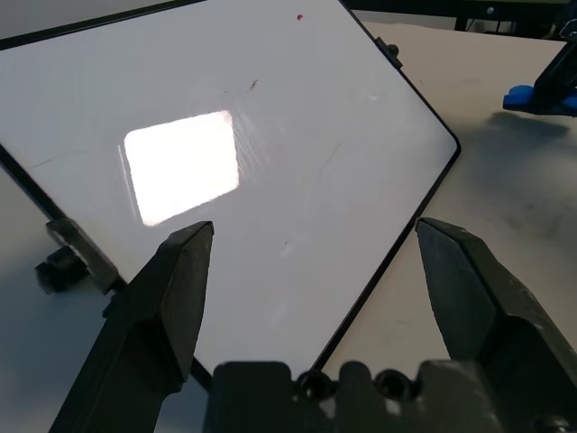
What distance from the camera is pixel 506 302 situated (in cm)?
7.4

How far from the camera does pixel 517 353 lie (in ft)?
0.239

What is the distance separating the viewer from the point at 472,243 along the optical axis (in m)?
0.091

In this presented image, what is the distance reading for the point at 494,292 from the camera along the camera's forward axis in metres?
0.077

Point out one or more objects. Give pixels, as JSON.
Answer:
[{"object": "reddish fleck", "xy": [300, 17]}]

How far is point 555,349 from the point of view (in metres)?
0.065

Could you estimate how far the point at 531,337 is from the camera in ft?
0.226

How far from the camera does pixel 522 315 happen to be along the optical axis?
7.1 cm
